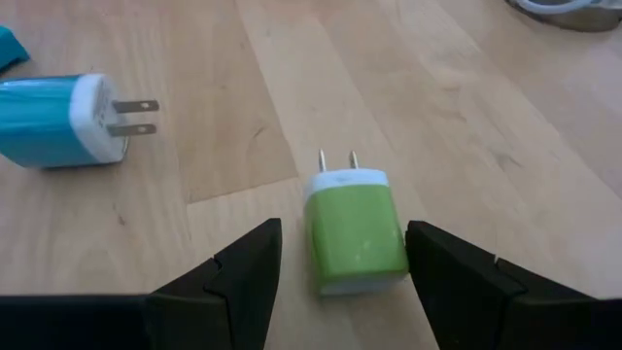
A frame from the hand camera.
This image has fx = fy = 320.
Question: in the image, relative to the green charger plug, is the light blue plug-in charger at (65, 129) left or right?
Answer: left

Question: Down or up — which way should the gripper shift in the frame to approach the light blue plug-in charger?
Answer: up

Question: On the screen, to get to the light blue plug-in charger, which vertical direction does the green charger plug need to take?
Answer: up

